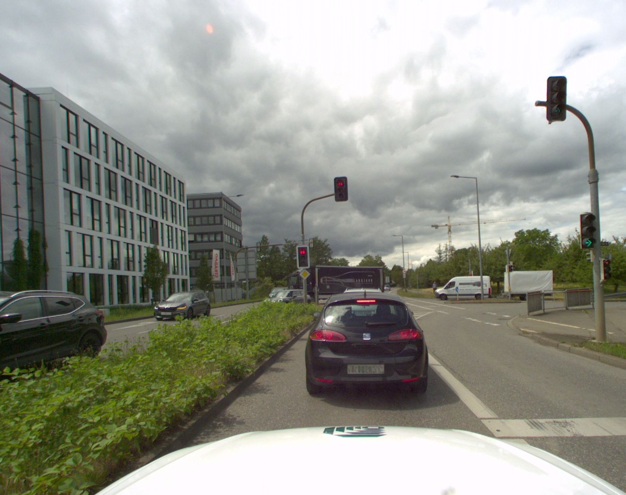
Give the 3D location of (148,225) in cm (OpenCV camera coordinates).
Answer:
(-1933, -232, 4721)

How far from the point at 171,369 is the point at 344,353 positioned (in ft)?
7.95

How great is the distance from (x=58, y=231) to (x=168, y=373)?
33.8 m

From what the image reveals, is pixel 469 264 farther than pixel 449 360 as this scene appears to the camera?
Yes

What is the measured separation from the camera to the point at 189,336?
23.9 ft

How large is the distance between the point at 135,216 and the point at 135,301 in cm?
936

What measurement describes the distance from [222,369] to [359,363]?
1714mm

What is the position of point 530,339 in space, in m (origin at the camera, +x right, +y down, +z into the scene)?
(5.95, 2.47, 9.44)

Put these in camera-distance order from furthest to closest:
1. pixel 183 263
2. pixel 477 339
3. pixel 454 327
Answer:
pixel 183 263, pixel 454 327, pixel 477 339

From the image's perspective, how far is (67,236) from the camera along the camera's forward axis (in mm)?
34415

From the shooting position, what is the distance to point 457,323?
14.5 metres

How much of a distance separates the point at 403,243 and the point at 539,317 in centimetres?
5137

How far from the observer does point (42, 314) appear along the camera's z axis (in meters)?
7.10

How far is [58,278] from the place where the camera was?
108ft

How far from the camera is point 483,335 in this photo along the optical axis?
1042 cm

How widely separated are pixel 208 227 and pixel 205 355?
72.9m

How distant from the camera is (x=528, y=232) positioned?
60.6 metres

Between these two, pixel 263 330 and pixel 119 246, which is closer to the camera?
pixel 263 330

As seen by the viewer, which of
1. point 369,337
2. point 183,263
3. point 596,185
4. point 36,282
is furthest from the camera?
point 183,263

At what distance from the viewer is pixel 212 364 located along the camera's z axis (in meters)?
5.83

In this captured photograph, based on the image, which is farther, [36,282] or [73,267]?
[73,267]

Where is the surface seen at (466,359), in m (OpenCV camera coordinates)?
(3.19, 2.28, 7.25)

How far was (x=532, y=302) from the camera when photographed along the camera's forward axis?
15856 mm
